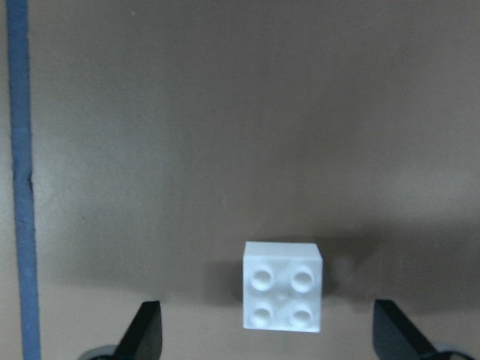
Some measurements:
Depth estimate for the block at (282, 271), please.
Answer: Depth: 141 millimeters.
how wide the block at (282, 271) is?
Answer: I'd put it at 31 millimeters.
